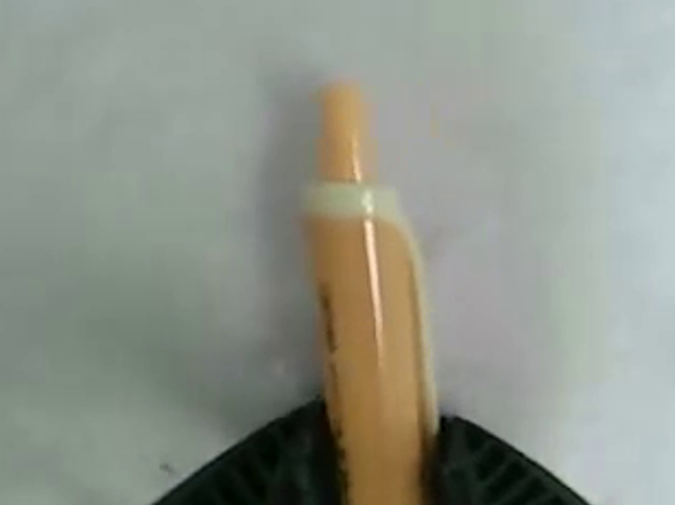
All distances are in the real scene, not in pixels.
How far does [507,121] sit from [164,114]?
4.8cm

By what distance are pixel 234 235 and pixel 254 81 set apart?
0.02 m

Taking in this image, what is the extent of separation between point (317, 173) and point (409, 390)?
0.03m

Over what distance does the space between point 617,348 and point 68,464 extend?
0.09 meters

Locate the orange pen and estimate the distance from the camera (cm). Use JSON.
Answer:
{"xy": [363, 300], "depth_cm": 13.4}

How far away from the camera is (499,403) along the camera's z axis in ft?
0.49

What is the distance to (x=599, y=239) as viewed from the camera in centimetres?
14.3

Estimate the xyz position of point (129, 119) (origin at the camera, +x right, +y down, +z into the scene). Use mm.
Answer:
(-28, -18, 138)

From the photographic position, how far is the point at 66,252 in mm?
143

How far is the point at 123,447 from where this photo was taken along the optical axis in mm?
151

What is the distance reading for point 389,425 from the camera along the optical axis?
128 mm

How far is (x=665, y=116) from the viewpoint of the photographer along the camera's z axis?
0.14 m

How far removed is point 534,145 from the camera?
0.457ft

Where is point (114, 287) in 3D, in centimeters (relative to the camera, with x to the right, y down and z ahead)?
(-3.2, 0.5, 14.5)

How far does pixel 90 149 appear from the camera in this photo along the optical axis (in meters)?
0.14
